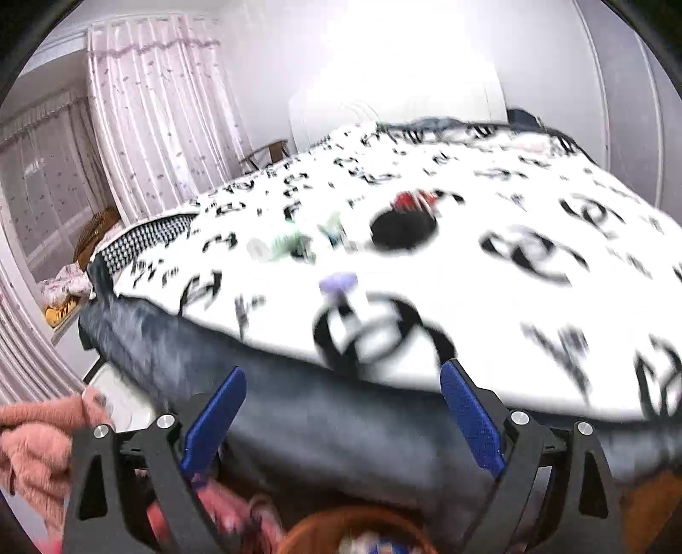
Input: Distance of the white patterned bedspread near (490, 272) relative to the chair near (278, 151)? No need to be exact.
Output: 264 cm.
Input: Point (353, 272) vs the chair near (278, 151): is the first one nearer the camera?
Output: Yep.
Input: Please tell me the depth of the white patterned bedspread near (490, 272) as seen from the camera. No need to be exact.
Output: 21 cm.
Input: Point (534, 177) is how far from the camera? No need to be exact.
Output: 36 cm.
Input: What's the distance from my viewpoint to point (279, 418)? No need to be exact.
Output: 18 cm.
